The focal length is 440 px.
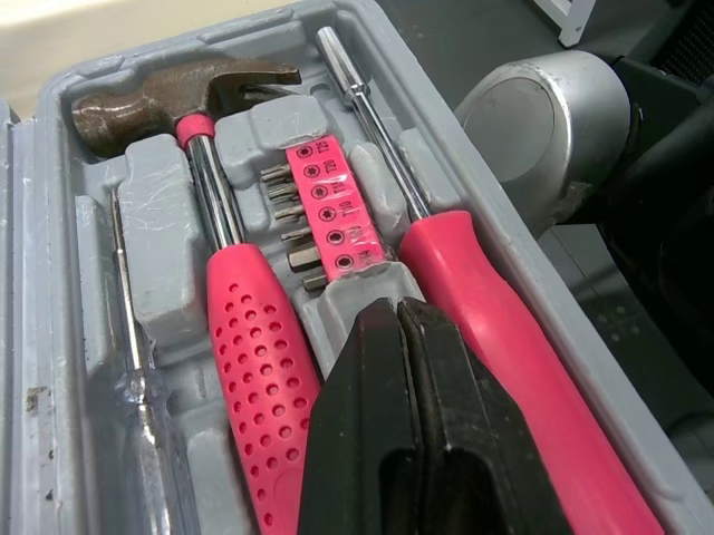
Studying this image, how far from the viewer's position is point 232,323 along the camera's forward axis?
0.333 ft

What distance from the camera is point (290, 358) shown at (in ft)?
0.322

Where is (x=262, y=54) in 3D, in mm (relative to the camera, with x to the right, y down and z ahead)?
(-33, -74, 150)

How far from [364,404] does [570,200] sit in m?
0.210

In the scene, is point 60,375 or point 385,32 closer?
point 60,375

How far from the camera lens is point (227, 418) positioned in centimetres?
10.0

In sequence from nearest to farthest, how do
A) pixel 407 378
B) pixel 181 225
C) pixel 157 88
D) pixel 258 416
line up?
pixel 407 378 < pixel 258 416 < pixel 181 225 < pixel 157 88

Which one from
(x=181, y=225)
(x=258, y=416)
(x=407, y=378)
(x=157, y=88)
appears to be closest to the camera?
(x=407, y=378)

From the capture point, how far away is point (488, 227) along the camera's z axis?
0.114m

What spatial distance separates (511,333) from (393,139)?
6.8cm

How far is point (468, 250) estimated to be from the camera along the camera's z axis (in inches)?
4.30

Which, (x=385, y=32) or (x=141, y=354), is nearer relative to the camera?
(x=141, y=354)

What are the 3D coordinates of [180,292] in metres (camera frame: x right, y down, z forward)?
(-0.043, 0.006, 0.107)

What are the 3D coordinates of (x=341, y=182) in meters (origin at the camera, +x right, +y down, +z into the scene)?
(-0.004, -0.023, 0.118)

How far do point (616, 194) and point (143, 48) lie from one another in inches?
9.02

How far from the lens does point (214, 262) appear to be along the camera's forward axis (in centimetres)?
10.7

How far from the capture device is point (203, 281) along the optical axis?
4.46 inches

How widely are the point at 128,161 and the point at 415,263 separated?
0.086 m

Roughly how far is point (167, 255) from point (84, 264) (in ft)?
0.069

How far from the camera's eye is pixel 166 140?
5.02 inches

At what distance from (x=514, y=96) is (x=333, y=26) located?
126 millimetres

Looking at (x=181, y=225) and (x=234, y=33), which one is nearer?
(x=181, y=225)

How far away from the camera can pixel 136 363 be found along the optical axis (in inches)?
4.00
